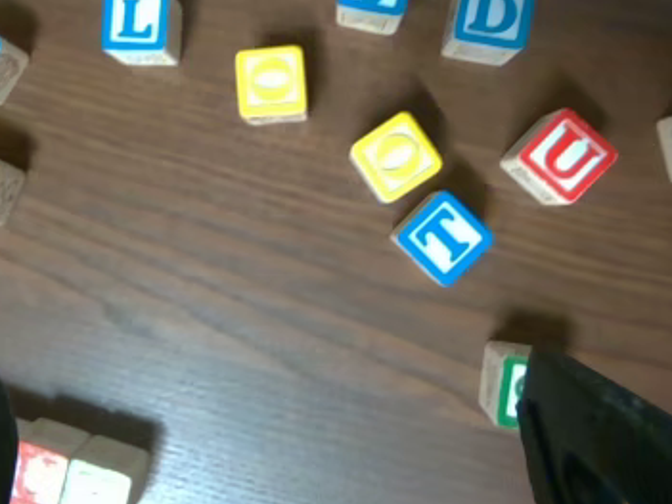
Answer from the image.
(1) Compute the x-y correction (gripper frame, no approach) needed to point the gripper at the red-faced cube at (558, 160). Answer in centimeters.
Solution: right by 12.9 centimeters and down by 2.6 centimeters
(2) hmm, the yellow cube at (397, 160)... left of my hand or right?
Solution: right
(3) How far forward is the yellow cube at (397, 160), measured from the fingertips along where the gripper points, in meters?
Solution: 0.178 meters
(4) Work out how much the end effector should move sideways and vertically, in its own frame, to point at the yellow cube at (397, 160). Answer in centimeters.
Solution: right by 6.3 centimeters and down by 2.9 centimeters
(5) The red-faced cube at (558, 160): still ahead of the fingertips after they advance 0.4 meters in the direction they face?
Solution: no
